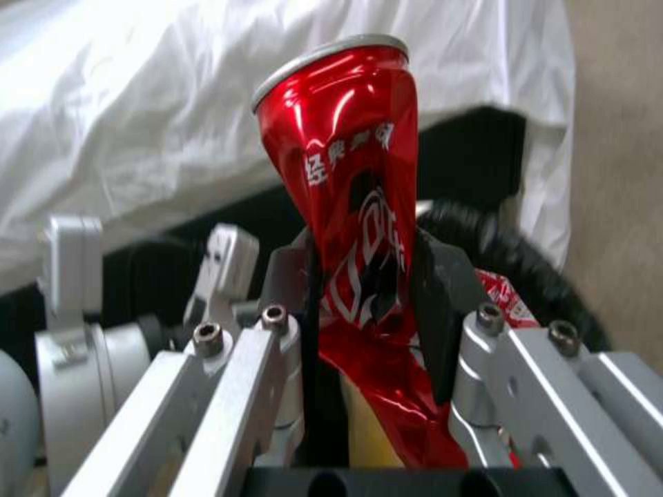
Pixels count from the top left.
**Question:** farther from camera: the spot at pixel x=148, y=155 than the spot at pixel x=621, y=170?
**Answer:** No

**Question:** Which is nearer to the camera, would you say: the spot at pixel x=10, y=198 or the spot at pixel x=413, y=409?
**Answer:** spot at pixel x=413, y=409

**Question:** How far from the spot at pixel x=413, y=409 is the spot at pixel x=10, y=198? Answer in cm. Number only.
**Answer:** 63.9

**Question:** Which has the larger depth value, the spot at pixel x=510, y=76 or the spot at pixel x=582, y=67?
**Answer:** spot at pixel x=582, y=67

